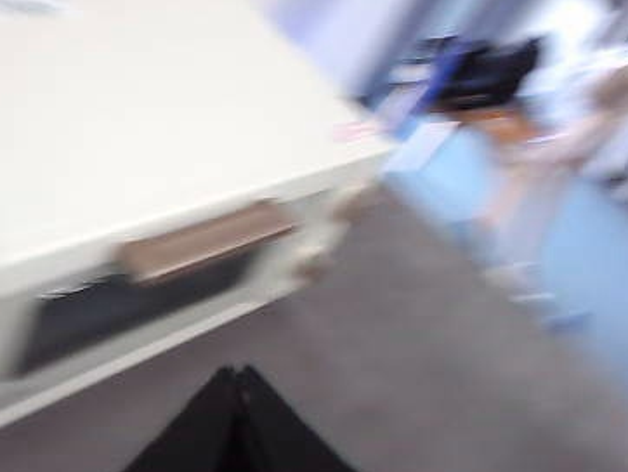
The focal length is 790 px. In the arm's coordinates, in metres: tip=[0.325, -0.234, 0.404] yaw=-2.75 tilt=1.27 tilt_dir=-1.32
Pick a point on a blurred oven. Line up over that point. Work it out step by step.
Blurred oven: pixel (68, 179)
Spot straight below the gripper: below the image
Offset right in the image ≈ -0.023 m
Offset up in the image ≈ 0.265 m
Image right, in the arm's axes = (cos(yaw), sin(yaw)) = (cos(-2.75), sin(-2.75)) = (-0.924, -0.382)
Image up, in the arm's axes = (-sin(yaw), cos(yaw)) = (0.382, -0.924)
Move = offset right · image right + offset up · image up = -0.023 · (-0.924, -0.382) + 0.265 · (0.382, -0.924) = (0.122, -0.236) m
New position = tip + move = (0.325, -0.234) + (0.122, -0.236) = (0.447, -0.470) m
Distance to move = √(0.122² + (-0.236)²) = 0.266 m
Lined up before the move (within 0.02 m)? 0.266 ≥ 0.02, so no
